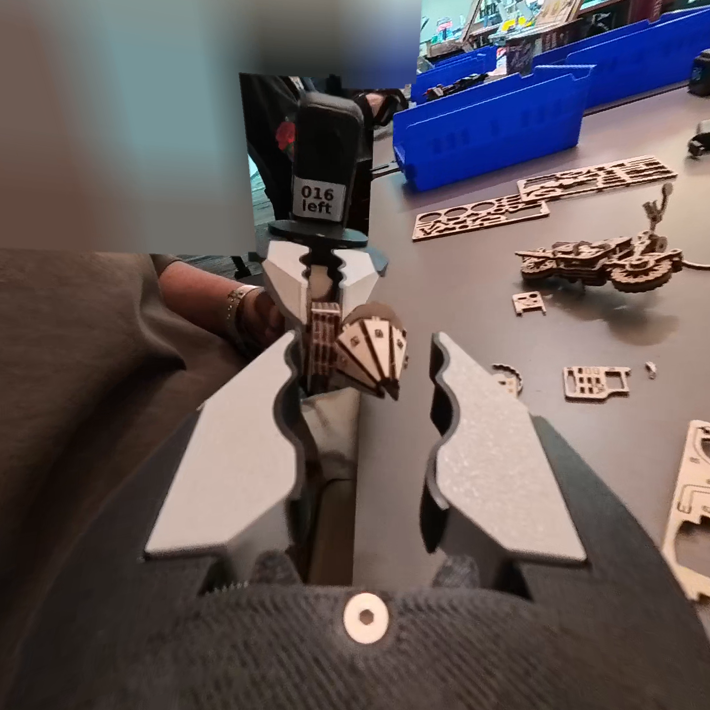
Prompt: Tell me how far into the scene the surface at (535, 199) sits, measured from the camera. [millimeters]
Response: From the lens, the surface at (535, 199) is about 468 millimeters away.

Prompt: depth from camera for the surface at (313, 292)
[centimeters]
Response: From the viewpoint of this photo, the surface at (313, 292) is 26 centimeters away.

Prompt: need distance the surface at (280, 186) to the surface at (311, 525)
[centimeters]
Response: Measured point to point, the surface at (280, 186) and the surface at (311, 525) are 119 centimeters apart.

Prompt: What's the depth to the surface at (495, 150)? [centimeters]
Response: The surface at (495, 150) has a depth from the camera of 60 centimeters.

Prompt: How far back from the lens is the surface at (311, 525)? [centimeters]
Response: The range from the camera to the surface at (311, 525) is 22 centimeters.

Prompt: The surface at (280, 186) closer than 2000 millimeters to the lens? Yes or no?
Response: yes

